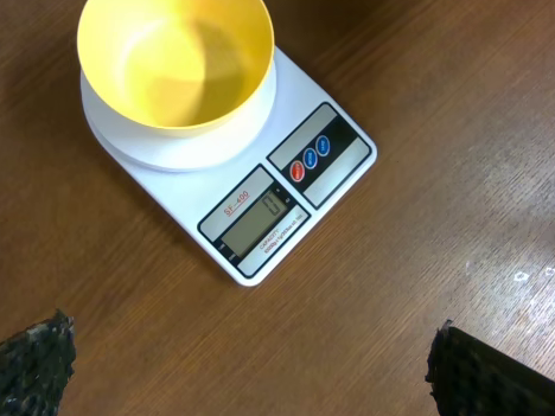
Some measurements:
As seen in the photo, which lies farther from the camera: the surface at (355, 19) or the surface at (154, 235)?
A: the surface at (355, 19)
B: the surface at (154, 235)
A: the surface at (355, 19)
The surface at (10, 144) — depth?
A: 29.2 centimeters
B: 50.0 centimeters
A: 29.2 centimeters
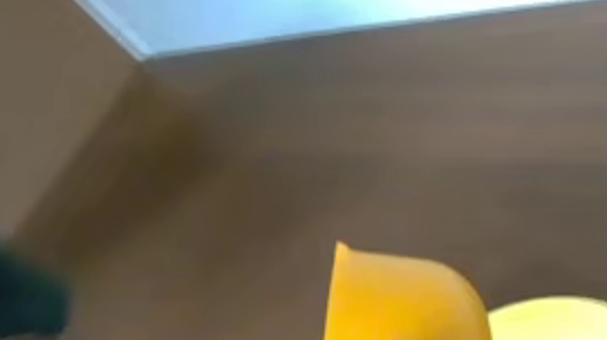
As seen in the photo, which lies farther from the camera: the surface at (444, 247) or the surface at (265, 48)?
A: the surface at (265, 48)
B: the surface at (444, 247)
A: the surface at (265, 48)
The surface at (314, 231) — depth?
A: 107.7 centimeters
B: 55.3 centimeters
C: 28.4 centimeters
B: 55.3 centimeters
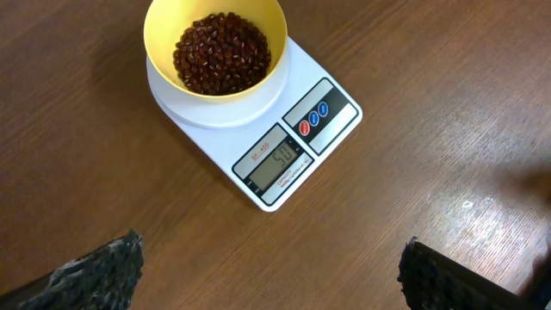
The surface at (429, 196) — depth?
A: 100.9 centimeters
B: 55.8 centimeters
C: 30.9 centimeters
C: 30.9 centimeters
